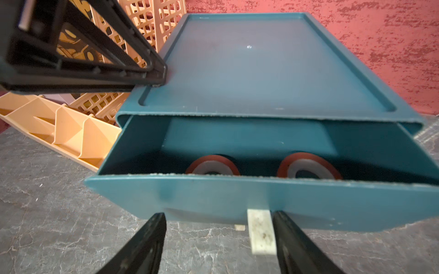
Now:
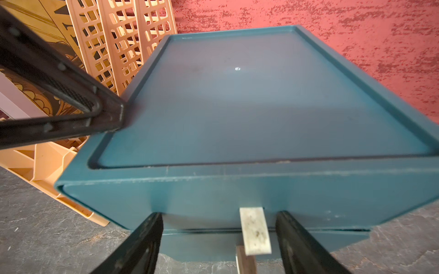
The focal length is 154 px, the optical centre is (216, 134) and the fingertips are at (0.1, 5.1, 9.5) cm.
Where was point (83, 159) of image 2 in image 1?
[135, 99]
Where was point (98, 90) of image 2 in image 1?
[151, 53]
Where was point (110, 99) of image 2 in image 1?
[158, 61]
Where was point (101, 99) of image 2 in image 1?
[152, 59]
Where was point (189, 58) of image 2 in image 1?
[206, 35]
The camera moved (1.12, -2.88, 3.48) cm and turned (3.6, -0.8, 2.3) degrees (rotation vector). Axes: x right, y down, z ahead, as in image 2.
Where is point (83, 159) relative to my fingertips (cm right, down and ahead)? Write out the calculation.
In image 1: (135, 99)
Lens distortion: small
With the camera's turn undone = (135, 99) rotated by (-3.6, 0.8, -2.3) degrees = (138, 112)
Parallax in x = 138 − 83 = 55 px
Pixels from centre = 138 − 216 = -78 px
Depth = (focal length × move right − pixels from centre × move ahead) ÷ parallax = (154 × 1.12 − (-78) × 3.48) ÷ 55 = (172.48 − (-271.44)) ÷ 55 = 443.92 ÷ 55 = 8.1 cm
Right of the camera = (x − centre x) × depth ÷ focal length = (83 − 216) × 8.1 ÷ 154 = -7.0 cm
Down from the camera = (y − centre y) × depth ÷ focal length = (159 − 134) × 8.1 ÷ 154 = 1.3 cm
From the fingertips = (right, down, depth) − fingertips = (-7.0, 1.3, 8.1) − (0.1, 5.1, 9.5) = (-7.1, -3.8, -1.4) cm
Between the fingers? no
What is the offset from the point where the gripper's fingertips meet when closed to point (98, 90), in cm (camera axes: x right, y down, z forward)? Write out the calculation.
In image 1: (151, 53)
Lens distortion: small
With the camera's turn undone = (151, 53) rotated by (-3.6, 0.8, -2.3) degrees = (153, 68)
Parallax in x = 153 − 98 = 55 px
Pixels from centre = 153 − 216 = -63 px
Depth = (focal length × move right − pixels from centre × move ahead) ÷ parallax = (154 × 1.12 − (-63) × 3.48) ÷ 55 = (172.48 − (-219.24)) ÷ 55 = 391.72 ÷ 55 = 7.1 cm
Right of the camera = (x − centre x) × depth ÷ focal length = (98 − 216) × 7.1 ÷ 154 = -5.4 cm
Down from the camera = (y − centre y) × depth ÷ focal length = (90 − 134) × 7.1 ÷ 154 = -2.0 cm
From the fingertips = (right, down, depth) − fingertips = (-5.4, -2.0, 7.1) − (0.1, 5.1, 9.5) = (-5.5, -7.1, -2.4) cm
Between the fingers? no
